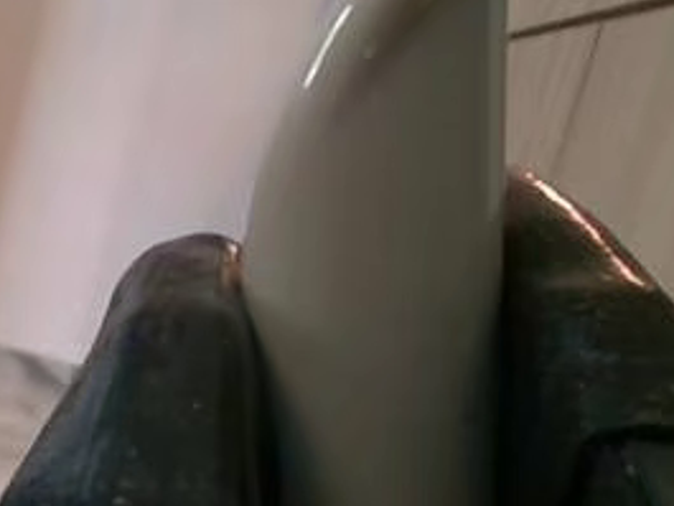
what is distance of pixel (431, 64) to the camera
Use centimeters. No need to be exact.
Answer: 7 cm
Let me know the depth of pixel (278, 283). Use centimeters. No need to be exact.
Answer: 8 cm
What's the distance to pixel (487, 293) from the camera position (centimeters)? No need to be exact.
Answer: 8 cm
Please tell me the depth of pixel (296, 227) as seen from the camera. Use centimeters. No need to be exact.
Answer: 7 cm
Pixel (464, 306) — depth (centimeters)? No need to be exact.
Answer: 8 cm
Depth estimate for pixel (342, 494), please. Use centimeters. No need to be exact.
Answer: 8 cm
